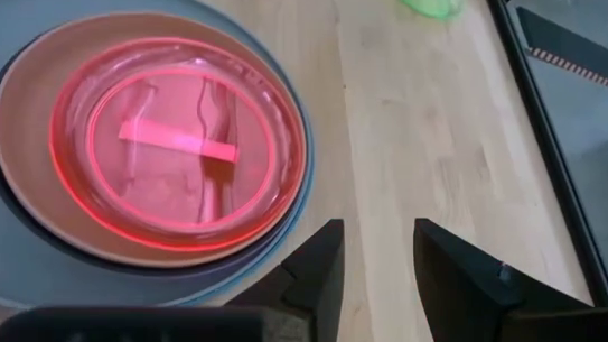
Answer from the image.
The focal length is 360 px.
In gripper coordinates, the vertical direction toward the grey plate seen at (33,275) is down.
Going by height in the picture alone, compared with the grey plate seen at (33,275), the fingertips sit higher.
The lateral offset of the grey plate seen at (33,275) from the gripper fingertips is 19.0 cm left.
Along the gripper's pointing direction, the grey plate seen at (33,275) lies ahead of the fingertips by 7.9 cm.
